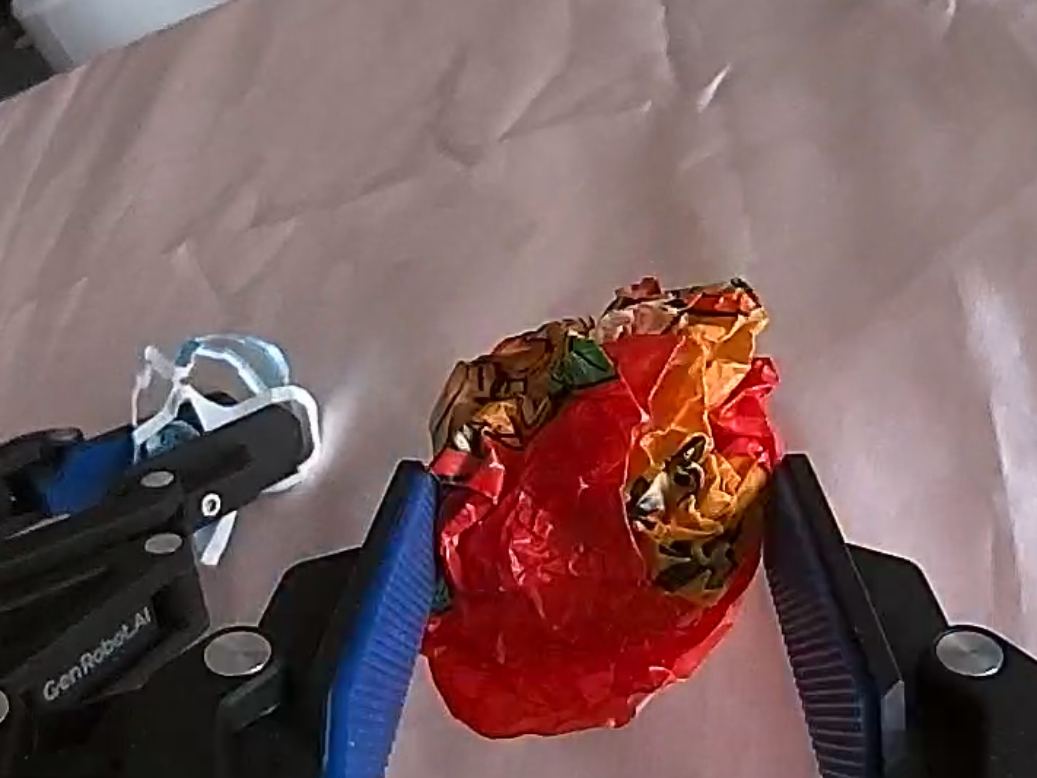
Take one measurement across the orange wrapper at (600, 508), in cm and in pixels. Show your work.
Real size ≈ 3.8 cm
Edges: (451, 503), (754, 514)
Apparent size = sqrt((754 - 451)^2 + (514 - 503)^2) = 303 px
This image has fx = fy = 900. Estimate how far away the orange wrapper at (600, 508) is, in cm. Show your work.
Depth = focal length * real size / apparent size = 900 * 3.8 / 303 = 11.3 cm
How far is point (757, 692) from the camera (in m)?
0.146
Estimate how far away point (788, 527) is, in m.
0.097
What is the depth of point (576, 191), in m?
0.237
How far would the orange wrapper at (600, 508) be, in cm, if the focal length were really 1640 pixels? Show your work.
Depth = focal length * real size / apparent size = 1640 * 3.8 / 303 = 20.6 cm
